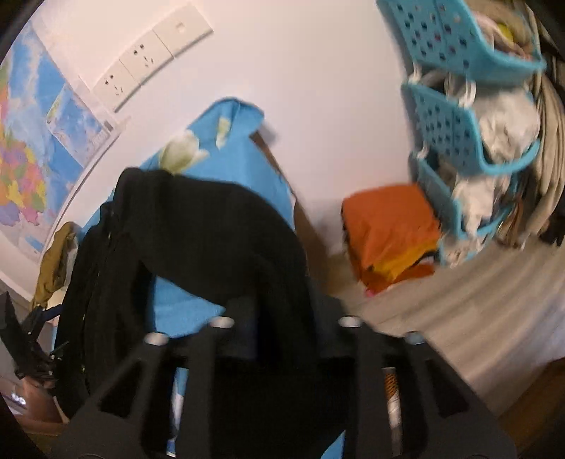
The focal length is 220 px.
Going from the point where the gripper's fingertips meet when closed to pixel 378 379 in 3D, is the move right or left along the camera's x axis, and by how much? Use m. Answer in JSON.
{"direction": "right", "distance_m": 0.026}

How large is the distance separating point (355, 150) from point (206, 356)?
0.55m

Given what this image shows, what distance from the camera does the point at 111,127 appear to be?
31.7 cm

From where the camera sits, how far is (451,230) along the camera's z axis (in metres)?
0.48

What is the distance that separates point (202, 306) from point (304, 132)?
41.4cm

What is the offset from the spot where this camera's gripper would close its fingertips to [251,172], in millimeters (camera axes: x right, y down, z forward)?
(-40, -107, 129)

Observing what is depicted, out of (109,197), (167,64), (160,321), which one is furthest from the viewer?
(109,197)

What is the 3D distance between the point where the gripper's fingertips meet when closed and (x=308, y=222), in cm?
54.4

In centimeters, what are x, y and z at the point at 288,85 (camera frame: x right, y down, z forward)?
(1.0, -28.5, 36.3)

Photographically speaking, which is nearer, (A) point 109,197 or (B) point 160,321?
(B) point 160,321

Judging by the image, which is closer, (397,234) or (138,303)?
(138,303)

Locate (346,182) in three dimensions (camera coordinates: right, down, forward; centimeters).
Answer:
(17.5, -13.0, 58.0)

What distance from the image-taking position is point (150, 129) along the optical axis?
0.36 meters

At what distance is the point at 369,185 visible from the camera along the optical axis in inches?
23.87

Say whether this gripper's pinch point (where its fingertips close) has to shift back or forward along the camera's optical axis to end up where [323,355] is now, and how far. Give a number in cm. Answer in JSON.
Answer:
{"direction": "back", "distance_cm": 6.9}

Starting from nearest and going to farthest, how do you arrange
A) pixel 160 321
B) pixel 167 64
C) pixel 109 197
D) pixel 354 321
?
pixel 354 321 < pixel 160 321 < pixel 167 64 < pixel 109 197

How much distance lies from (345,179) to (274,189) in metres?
0.36

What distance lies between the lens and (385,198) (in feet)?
1.92

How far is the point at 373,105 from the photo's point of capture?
416mm

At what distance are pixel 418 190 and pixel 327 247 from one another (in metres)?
0.38

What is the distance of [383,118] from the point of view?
17.52 inches

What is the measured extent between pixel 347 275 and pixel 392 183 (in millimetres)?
416

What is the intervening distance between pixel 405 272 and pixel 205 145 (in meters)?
0.66

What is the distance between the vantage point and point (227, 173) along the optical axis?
27.4 centimetres

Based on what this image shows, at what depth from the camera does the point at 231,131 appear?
0.36 meters

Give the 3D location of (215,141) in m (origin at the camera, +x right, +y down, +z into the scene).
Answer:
(-0.134, -0.175, 0.391)
